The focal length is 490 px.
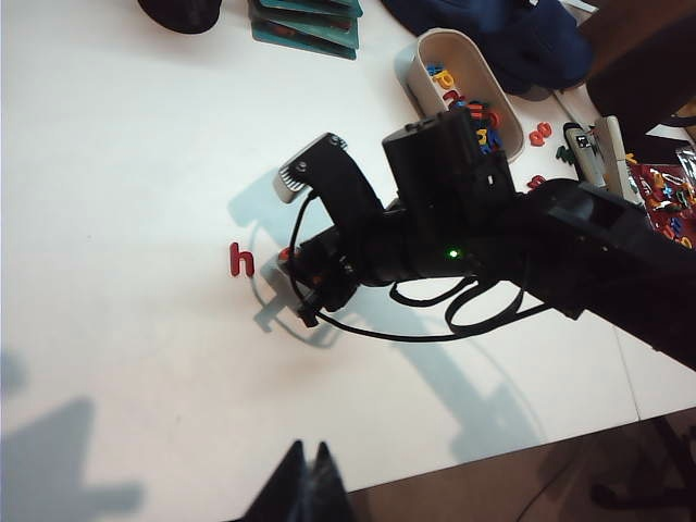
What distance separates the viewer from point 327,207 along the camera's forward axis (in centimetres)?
38.1

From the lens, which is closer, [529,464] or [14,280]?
[14,280]

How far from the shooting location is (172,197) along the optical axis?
1.483 ft

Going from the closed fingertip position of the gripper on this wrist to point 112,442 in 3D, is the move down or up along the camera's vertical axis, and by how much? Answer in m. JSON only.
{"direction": "down", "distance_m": 0.097}

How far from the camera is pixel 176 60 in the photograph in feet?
1.63

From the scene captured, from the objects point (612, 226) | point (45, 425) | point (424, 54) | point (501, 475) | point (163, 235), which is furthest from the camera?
point (501, 475)

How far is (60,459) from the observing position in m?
0.35

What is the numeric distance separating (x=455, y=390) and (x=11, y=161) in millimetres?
460

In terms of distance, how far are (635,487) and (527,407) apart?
1339 millimetres

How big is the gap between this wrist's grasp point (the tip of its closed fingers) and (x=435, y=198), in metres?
0.24

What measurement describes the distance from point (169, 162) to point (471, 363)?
0.38m

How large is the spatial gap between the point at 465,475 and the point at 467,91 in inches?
40.88

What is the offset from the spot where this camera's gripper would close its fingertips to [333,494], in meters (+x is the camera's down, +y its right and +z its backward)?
(0.000, 0.005, 0.013)

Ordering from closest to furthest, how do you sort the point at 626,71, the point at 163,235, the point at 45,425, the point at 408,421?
the point at 45,425 → the point at 163,235 → the point at 408,421 → the point at 626,71

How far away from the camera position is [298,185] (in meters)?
0.39

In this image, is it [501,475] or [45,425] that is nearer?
[45,425]

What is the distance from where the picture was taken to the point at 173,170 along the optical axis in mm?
460

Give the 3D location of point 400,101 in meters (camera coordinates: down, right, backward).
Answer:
(-0.203, 0.055, -0.625)

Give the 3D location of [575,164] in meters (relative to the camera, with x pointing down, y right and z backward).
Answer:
(-0.148, 0.332, -0.753)

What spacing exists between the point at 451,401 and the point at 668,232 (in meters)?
0.52

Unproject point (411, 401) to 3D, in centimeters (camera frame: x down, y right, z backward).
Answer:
(14.1, 5.5, -49.9)

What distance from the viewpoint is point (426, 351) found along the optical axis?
526 millimetres

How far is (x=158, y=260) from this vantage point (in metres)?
0.43

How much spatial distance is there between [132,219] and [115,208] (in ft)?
0.05

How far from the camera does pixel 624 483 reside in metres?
1.56

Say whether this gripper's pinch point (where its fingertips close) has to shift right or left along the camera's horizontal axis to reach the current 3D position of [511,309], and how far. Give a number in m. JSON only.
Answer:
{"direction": "right", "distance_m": 0.105}

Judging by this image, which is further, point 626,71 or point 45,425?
point 626,71
